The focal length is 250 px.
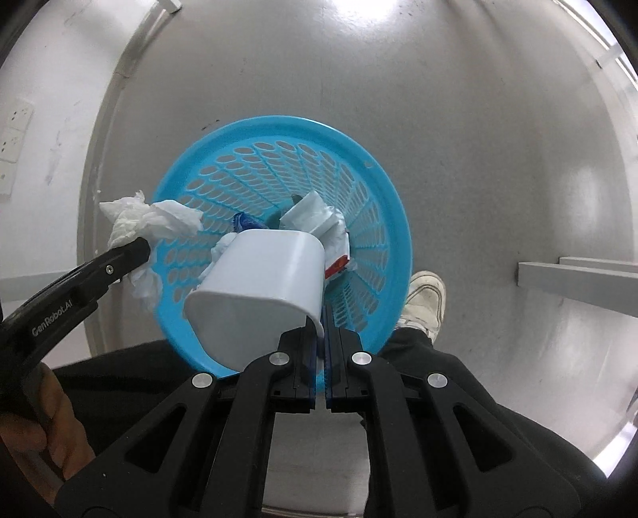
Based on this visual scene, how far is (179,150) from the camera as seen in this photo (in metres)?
0.460

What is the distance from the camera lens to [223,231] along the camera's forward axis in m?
0.331

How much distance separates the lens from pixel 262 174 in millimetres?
289

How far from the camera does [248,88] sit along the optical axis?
434mm

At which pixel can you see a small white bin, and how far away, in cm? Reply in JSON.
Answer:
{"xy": [263, 279], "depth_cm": 10.6}

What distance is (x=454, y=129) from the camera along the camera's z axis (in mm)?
383

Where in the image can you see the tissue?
(148, 219)

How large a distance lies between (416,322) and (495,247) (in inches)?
8.68

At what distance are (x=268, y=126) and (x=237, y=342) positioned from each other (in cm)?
17.7

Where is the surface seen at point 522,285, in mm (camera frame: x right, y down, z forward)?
(404, 60, 359)

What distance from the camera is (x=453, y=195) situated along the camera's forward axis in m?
0.391

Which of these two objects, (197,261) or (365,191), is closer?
(365,191)

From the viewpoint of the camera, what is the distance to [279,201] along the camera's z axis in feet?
1.295

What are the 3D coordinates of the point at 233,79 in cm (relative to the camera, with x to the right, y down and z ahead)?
(-19.7, -40.7, 43.8)

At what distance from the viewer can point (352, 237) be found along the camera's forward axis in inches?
13.49

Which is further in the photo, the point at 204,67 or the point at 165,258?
the point at 204,67

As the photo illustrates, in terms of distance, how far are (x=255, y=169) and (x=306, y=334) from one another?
22.8 centimetres

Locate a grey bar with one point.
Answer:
(578, 279)

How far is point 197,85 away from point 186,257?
49.0 centimetres

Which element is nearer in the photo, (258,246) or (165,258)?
(258,246)
